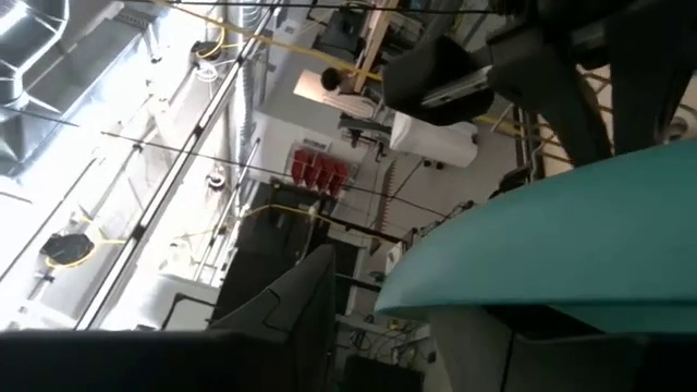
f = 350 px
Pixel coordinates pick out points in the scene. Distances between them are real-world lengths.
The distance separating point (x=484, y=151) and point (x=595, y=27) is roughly 2.64 m.
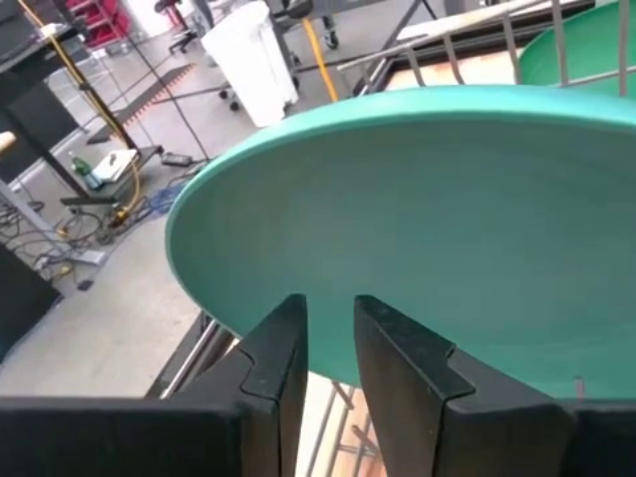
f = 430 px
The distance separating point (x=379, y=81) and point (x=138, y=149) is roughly 2.71 m.
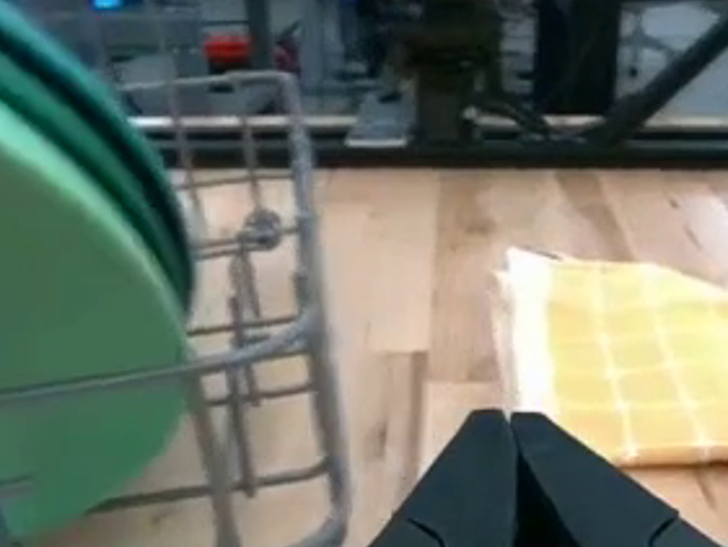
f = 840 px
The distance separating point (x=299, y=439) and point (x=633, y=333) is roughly 0.18 m.
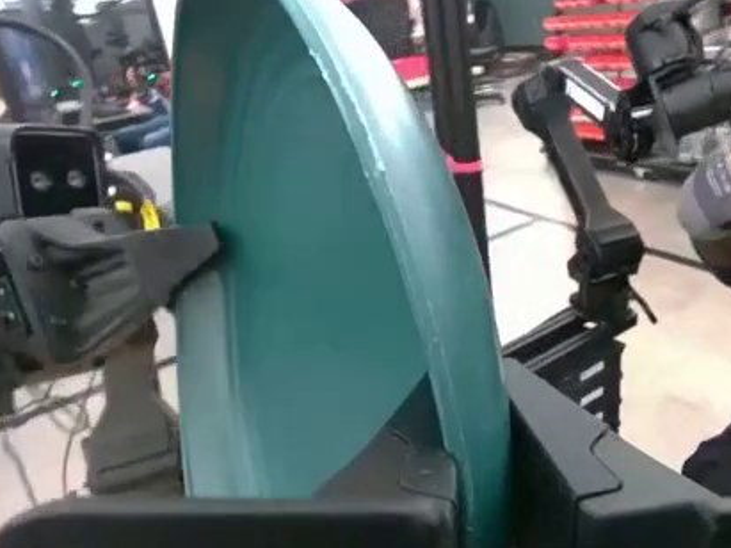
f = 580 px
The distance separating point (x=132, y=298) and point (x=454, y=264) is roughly 0.19 m.
